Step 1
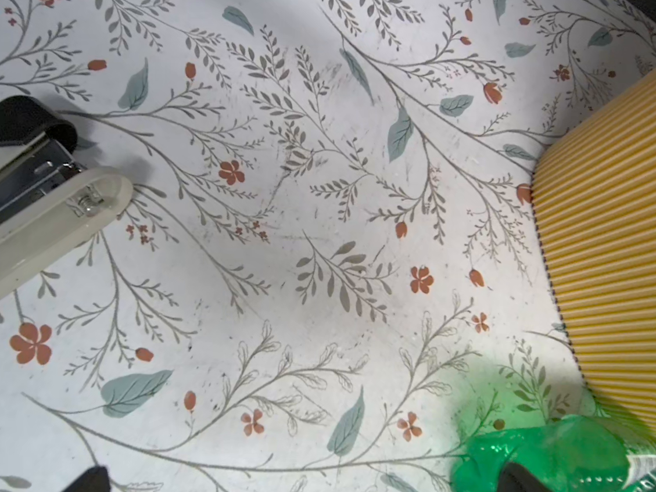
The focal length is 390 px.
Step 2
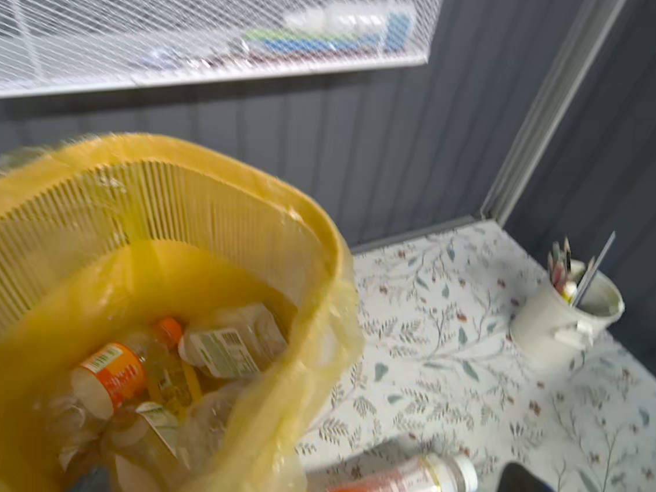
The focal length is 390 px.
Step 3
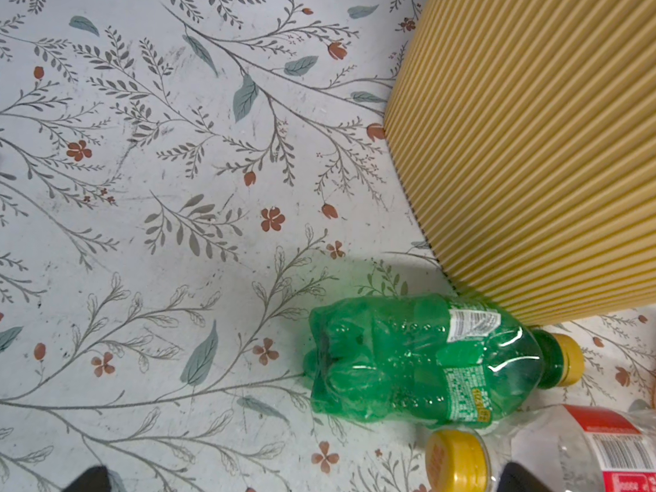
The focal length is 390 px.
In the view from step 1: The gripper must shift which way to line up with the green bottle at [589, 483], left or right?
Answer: Confirmed: right.
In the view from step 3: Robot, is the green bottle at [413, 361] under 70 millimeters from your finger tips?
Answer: nope
